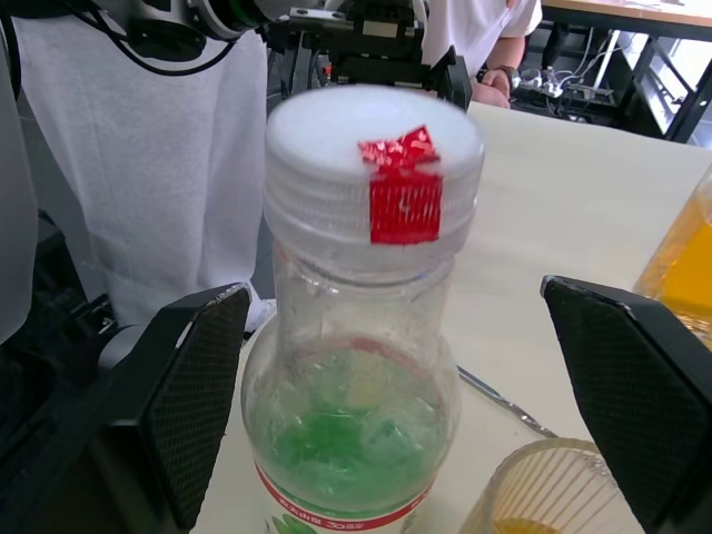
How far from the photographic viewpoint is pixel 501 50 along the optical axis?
1002 mm

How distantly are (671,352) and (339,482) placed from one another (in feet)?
0.271

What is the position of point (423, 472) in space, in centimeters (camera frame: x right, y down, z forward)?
(1.8, 5.7, 11.8)

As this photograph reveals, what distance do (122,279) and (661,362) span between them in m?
0.855

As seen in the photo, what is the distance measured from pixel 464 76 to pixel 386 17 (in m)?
0.054

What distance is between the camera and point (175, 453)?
0.203 ft

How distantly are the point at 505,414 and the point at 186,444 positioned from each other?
0.220 metres

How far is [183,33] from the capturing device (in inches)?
11.54

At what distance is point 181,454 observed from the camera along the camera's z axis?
0.064 meters

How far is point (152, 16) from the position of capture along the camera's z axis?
282mm

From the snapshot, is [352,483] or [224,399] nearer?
[224,399]

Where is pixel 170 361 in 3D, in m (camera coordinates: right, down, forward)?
(-0.027, 0.014, 0.063)

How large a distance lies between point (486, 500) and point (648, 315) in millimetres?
85

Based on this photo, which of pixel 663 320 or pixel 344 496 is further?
pixel 344 496

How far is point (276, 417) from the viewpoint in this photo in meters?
0.118

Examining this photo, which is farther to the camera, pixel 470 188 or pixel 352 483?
pixel 352 483

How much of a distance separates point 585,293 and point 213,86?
0.672 m

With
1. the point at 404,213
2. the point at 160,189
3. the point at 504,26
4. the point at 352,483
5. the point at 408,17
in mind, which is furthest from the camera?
the point at 504,26

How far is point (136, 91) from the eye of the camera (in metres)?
0.545

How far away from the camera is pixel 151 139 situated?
59.9cm

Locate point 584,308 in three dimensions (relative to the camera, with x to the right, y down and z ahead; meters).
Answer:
(0.043, 0.009, 0.083)

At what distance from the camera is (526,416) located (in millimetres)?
245

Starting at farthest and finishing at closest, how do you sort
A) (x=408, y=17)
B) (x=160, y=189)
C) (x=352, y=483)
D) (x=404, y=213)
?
(x=160, y=189)
(x=408, y=17)
(x=352, y=483)
(x=404, y=213)
